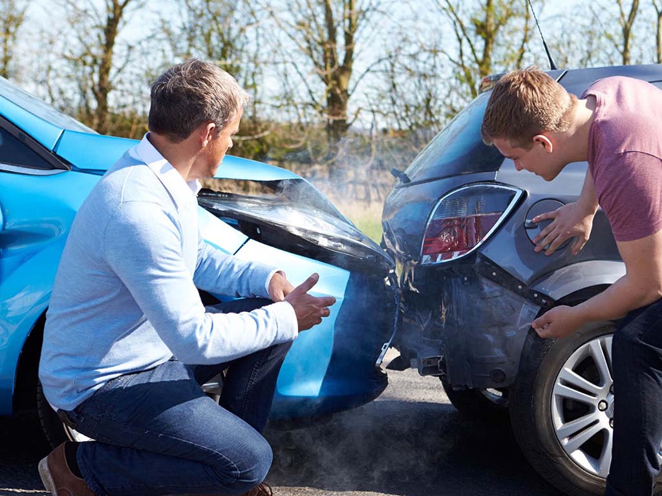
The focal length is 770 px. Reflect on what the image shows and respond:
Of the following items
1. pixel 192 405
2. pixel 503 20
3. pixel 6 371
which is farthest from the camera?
pixel 503 20

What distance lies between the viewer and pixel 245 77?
10.2m

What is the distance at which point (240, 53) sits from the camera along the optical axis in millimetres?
10188

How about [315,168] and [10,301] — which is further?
[315,168]

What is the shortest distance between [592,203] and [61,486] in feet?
6.15

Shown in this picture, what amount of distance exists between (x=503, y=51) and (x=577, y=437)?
25.2 feet

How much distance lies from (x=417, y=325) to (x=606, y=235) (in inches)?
30.0

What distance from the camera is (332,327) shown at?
2727 millimetres

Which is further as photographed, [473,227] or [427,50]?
[427,50]

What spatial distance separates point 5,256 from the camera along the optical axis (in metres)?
2.51

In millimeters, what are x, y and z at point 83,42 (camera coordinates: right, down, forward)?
(-3321, -2758, 10328)

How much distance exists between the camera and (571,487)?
8.86 ft

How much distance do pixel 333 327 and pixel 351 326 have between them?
0.09 m

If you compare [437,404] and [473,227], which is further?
[437,404]

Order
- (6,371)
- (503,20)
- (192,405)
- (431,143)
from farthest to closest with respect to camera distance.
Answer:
(503,20)
(431,143)
(6,371)
(192,405)

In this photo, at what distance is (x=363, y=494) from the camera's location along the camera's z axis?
9.09ft

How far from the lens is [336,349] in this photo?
275 cm

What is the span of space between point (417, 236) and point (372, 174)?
6.41 m

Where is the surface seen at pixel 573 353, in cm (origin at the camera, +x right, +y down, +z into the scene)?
(84, 37, 268)

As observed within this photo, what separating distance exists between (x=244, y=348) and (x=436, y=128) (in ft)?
27.4

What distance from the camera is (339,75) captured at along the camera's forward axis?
33.4ft

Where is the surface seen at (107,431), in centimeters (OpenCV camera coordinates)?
(-62, 51, 212)

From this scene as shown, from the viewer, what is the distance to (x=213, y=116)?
2104 mm
